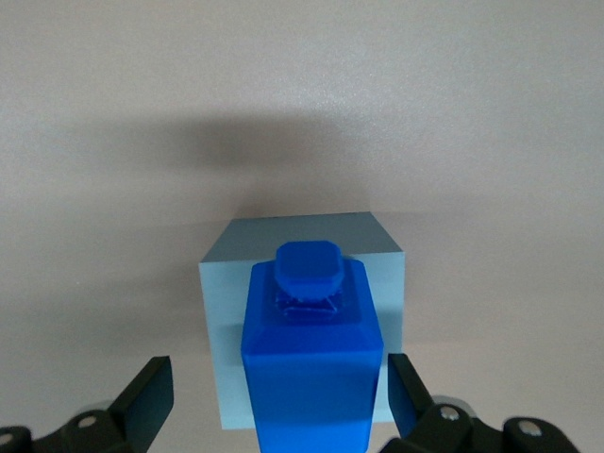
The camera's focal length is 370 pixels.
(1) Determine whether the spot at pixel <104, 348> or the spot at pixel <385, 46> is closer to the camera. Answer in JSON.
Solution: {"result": "spot at pixel <385, 46>"}
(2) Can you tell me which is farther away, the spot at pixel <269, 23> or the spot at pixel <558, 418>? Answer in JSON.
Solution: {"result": "spot at pixel <558, 418>"}
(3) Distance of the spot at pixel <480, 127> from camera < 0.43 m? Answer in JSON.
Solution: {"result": true}
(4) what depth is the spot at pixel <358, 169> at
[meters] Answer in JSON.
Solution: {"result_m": 0.230}
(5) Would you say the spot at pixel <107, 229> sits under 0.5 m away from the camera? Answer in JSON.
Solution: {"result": true}
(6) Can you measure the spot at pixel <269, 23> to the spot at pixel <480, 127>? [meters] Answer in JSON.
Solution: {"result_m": 0.143}
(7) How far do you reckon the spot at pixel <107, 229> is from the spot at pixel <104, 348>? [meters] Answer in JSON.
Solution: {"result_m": 0.089}
